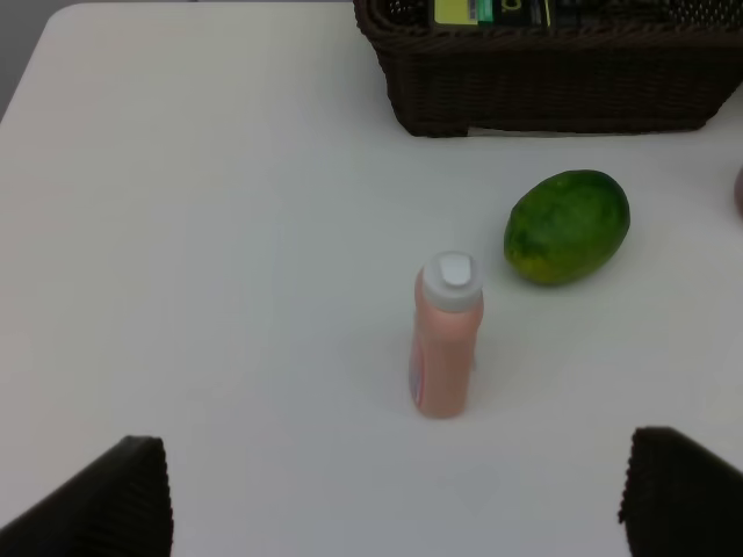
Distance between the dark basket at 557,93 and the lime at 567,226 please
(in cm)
Roughly 13.5 cm.
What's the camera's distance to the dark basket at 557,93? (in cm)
I'd say 49.9 cm.
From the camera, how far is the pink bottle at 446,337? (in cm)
That's 33.0 cm.
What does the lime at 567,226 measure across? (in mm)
The lime at 567,226: about 79 mm.
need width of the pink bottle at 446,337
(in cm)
Around 3.1 cm across.
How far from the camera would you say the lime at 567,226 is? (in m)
0.409 m.
